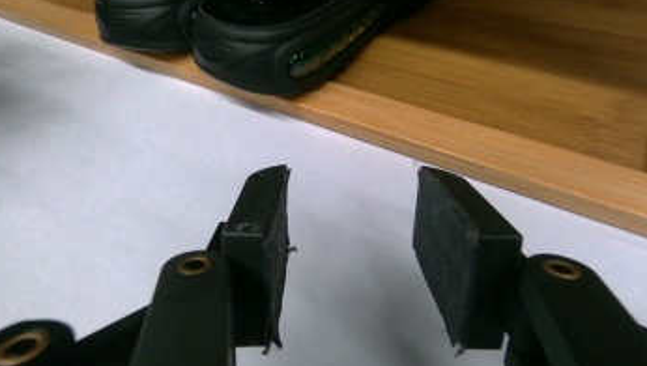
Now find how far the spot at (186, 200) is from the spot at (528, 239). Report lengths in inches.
5.2 in
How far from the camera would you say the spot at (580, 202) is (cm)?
14.4 cm
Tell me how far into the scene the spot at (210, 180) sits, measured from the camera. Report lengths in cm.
17.6 cm
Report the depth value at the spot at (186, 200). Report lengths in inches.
6.7 in
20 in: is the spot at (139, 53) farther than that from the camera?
nope
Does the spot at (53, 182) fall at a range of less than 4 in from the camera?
nope
